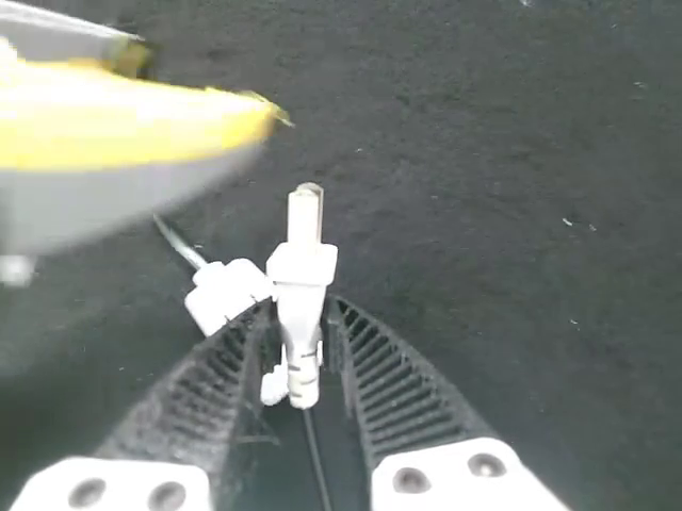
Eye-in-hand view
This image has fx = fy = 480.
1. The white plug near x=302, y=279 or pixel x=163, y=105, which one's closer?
pixel x=163, y=105
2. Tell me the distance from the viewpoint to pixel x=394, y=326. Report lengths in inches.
7.7in
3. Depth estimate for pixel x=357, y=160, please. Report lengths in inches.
8.6in
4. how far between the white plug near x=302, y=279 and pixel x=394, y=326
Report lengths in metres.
0.090m
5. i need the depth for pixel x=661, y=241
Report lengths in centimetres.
21.2cm
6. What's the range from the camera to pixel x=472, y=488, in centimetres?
7.2cm
